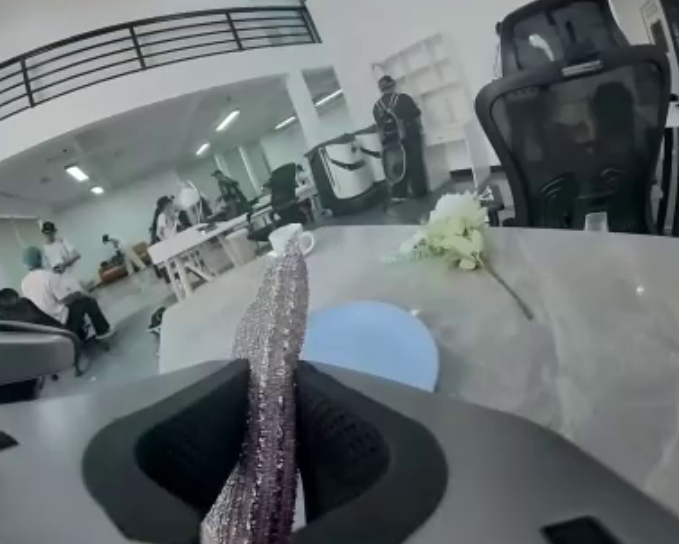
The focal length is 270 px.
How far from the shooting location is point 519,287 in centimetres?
40.0

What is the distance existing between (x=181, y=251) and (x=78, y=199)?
3.967 m

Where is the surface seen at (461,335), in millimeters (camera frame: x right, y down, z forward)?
(162, 85, 363)

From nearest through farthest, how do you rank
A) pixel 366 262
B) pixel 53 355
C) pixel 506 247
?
pixel 53 355
pixel 506 247
pixel 366 262

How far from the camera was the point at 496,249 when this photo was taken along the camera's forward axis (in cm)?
51.2

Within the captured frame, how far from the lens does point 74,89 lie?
1.758 metres

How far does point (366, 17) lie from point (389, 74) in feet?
3.089

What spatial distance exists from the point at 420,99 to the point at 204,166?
150.38 inches

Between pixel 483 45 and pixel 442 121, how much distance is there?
109.6 centimetres

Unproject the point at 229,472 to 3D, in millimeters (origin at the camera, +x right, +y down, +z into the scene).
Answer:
(-38, 80, 91)

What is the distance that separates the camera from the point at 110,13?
5.615 ft

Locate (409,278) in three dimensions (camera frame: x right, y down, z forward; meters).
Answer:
(0.132, 0.013, 0.528)

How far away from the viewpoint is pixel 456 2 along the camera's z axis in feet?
7.546

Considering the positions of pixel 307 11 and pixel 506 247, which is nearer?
pixel 506 247

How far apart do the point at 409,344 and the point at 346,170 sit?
141.57 inches

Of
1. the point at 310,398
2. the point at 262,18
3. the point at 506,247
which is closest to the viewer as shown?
the point at 310,398

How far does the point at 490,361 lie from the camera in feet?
1.029

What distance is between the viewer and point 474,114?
303.3 cm

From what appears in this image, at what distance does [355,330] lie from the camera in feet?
1.393

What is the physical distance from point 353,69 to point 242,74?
69.94 inches

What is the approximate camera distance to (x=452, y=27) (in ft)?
8.306

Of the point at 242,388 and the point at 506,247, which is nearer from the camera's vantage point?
the point at 242,388

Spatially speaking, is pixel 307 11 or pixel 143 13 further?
pixel 307 11
